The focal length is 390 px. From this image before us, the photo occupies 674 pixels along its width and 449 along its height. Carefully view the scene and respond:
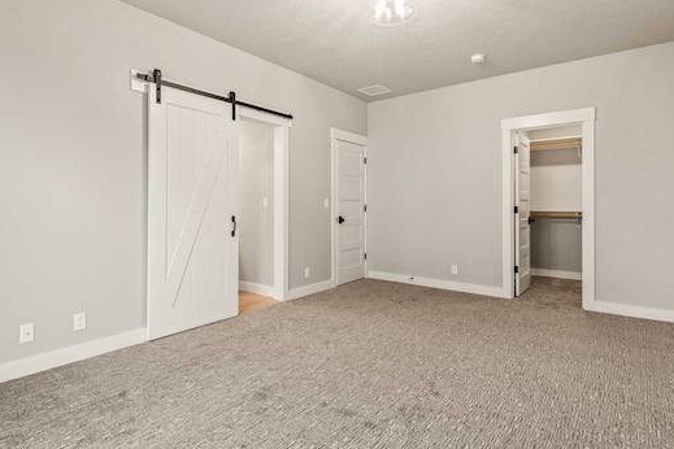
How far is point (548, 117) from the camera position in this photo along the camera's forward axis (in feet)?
15.6

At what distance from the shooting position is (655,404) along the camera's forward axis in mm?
2439

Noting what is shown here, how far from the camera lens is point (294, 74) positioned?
4.83m

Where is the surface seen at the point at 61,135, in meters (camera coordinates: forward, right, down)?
(2.77, -2.05, -0.66)

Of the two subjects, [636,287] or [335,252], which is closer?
[636,287]

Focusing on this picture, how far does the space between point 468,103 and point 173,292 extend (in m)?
4.37

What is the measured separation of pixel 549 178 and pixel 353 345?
506 cm

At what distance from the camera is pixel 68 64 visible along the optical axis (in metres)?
2.78

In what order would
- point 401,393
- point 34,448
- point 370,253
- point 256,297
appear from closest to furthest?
point 34,448 < point 401,393 < point 256,297 < point 370,253

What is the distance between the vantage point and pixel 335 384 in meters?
2.61

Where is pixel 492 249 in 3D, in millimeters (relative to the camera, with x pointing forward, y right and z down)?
(5217, 2024, 322)

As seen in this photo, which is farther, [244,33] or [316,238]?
[316,238]

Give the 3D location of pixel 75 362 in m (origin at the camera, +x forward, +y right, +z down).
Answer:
(2.86, -1.96, 1.03)

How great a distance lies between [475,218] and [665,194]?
1.92 metres

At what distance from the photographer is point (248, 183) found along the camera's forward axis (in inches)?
207

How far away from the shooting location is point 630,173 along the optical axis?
4317 mm

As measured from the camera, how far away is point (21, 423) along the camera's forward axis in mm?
2065

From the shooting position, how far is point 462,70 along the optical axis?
4.83 m

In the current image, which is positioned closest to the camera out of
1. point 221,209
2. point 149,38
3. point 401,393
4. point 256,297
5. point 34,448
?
point 34,448

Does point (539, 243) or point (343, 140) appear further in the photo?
point (539, 243)

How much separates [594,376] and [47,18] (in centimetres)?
462

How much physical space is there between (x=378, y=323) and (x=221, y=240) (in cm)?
179

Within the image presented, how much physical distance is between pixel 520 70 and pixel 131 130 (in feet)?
14.7
